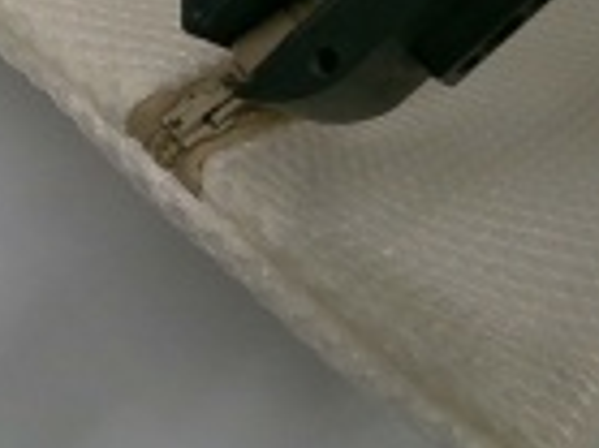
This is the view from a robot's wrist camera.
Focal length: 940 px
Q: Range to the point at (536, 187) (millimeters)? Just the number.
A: 193
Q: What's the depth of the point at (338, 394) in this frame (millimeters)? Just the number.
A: 165
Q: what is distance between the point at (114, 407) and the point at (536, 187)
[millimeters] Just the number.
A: 94
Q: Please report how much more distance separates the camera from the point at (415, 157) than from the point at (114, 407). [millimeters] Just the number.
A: 33
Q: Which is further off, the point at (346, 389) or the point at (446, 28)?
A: point at (346, 389)
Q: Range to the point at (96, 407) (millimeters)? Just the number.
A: 148
